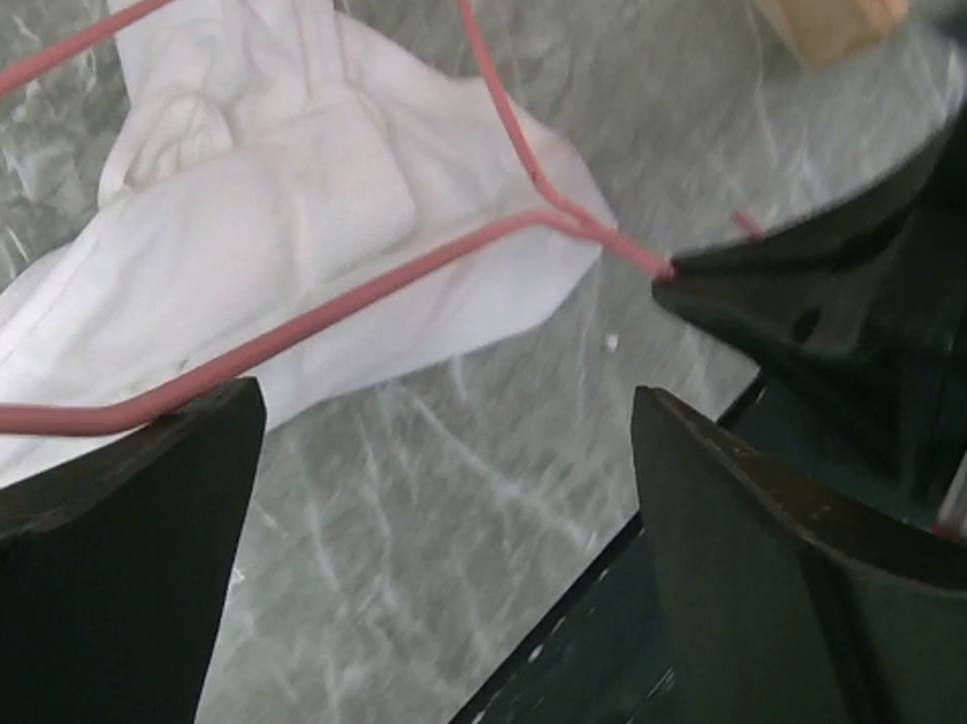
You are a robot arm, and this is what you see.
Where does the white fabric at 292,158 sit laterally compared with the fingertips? 6.8 cm left
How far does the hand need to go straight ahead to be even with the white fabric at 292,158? 15.9 cm
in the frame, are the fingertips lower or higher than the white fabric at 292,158 lower
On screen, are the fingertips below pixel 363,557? no
